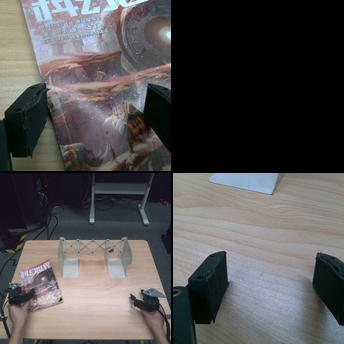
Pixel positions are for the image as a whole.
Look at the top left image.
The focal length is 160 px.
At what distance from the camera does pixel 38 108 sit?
0.254 ft

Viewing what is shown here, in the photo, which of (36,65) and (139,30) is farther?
(139,30)

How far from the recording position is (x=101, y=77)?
4.74 inches

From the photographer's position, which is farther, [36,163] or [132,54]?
[132,54]

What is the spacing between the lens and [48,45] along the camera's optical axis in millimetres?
130

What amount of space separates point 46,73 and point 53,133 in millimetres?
45

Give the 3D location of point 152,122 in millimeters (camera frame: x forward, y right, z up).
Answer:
(87, 37, -21)

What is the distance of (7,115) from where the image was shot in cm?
6.3

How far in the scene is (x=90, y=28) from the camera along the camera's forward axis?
0.146 metres

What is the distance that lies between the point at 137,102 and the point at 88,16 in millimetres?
98

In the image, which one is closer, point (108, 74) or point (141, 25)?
point (108, 74)

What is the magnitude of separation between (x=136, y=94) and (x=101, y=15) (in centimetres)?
9.1

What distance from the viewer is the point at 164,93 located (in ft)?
0.265

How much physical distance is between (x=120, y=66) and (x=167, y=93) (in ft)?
0.171

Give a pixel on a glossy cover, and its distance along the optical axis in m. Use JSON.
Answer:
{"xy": [130, 71], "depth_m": 0.126}

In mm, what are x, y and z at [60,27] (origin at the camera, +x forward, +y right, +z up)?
(142, -23, 54)

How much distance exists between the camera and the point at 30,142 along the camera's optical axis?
0.226 feet

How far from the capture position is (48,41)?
13.2cm
